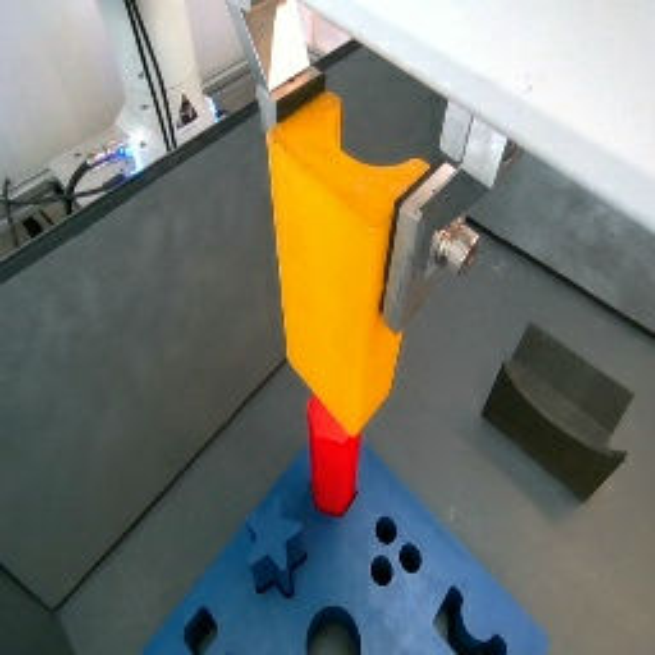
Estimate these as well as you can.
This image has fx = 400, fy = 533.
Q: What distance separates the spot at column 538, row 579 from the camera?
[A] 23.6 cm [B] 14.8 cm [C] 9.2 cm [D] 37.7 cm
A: D
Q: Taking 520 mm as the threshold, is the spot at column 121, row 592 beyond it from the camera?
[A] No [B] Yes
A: A
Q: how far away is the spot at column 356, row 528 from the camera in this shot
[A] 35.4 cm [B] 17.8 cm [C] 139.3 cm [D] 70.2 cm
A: A
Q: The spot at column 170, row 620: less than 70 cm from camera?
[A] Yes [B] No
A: A
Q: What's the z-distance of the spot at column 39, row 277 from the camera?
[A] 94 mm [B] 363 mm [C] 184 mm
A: B
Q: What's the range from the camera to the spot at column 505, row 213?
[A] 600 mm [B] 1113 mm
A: A
